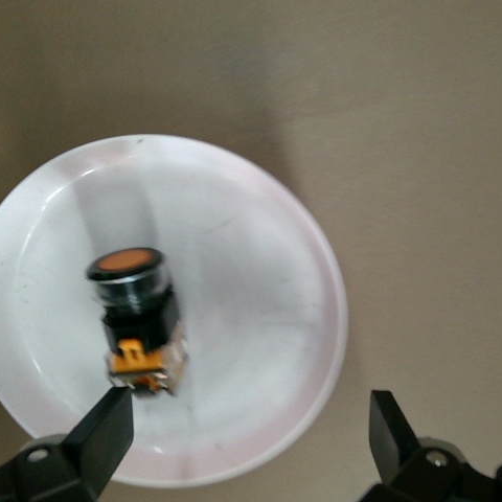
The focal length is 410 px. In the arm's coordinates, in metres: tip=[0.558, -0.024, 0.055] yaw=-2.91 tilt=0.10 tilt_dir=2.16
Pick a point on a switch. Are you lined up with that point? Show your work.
Switch: at (133, 314)
Going straight down, the gripper lands at: (257, 338)
Gap right in the image ≈ -0.055 m
Gap up in the image ≈ 0.028 m
Image right, in the arm's axes = (cos(yaw), sin(yaw)) = (cos(-2.91), sin(-2.91)) = (-0.973, -0.230)
Image up, in the arm's axes = (-sin(yaw), cos(yaw)) = (0.230, -0.973)
Move = gap right × image right + gap up × image up = -0.055 × (-0.973, -0.230) + 0.028 × (0.230, -0.973) = (0.060, -0.015) m
Target = tip + move = (0.558, -0.024) + (0.060, -0.015) = (0.618, -0.039) m
Distance to move = √(0.060² + (-0.015)²) = 0.062 m
Lined up (within 0.02 m)? 0.062 ≥ 0.02, so no
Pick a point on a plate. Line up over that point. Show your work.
Plate: at (258, 314)
Going straight down, the gripper lands at: (257, 338)
Gap right in the image ≈ 0.001 m
Gap up in the image ≈ 0.015 m
Image right, in the arm's axes = (cos(yaw), sin(yaw)) = (cos(-2.91), sin(-2.91)) = (-0.973, -0.230)
Image up, in the arm's axes = (-sin(yaw), cos(yaw)) = (0.230, -0.973)
Move = gap right × image right + gap up × image up = 0.001 × (-0.973, -0.230) + 0.015 × (0.230, -0.973) = (0.002, -0.015) m
Target = tip + move = (0.558, -0.024) + (0.002, -0.015) = (0.560, -0.039) m
Distance to move = √(0.002² + (-0.015)²) = 0.015 m
Lined up already (within 0.02 m)? 0.015 < 0.02, so yes
